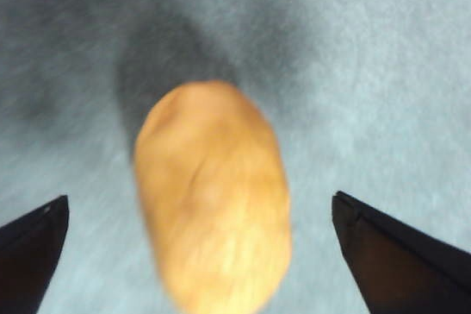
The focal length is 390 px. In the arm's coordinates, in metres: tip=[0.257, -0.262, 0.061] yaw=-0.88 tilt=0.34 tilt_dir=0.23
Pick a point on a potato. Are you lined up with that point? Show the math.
Potato: at (213, 179)
Spot straight below the gripper: (201, 206)
Error right in the image: about 0.002 m
Error up in the image: about 0.010 m
Image right, in the arm's axes = (cos(yaw), sin(yaw)) = (cos(-0.88), sin(-0.88)) = (0.637, -0.771)
Image up, in the arm's axes = (-sin(yaw), cos(yaw)) = (0.771, 0.637)
Move = error right * image right + error up * image up = 0.002 * (0.637, -0.771) + 0.010 * (0.771, 0.637) = (0.009, 0.005) m
New position = tip + move = (0.257, -0.262) + (0.009, 0.005) = (0.266, -0.257) m
Length of the move = sqrt(0.009^2 + 0.005^2) = 0.010 m
Lined up (within 0.02 m)? 0.010 < 0.02, so yes
